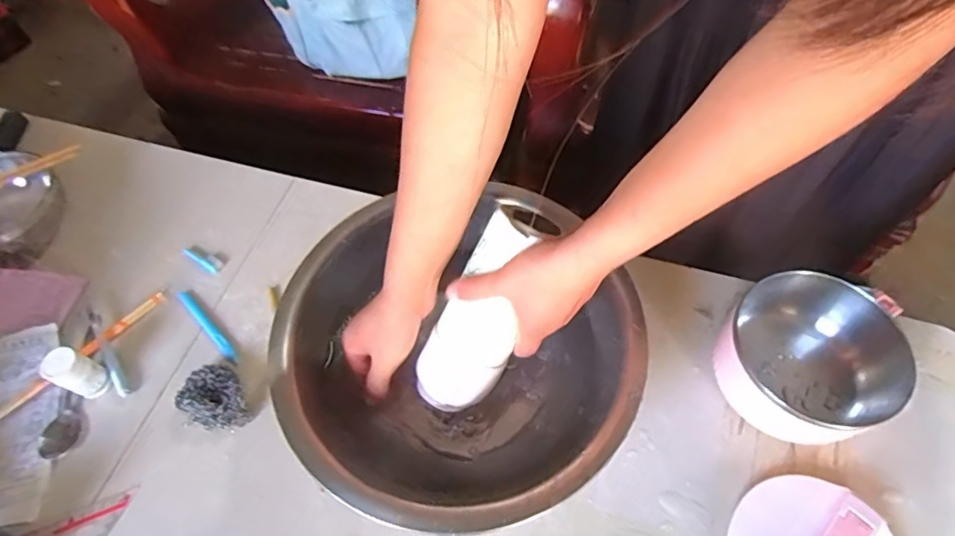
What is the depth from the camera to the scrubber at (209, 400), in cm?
53.5
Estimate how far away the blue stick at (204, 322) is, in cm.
59.1
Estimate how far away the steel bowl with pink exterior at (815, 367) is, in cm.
49.8
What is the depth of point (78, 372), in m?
0.52
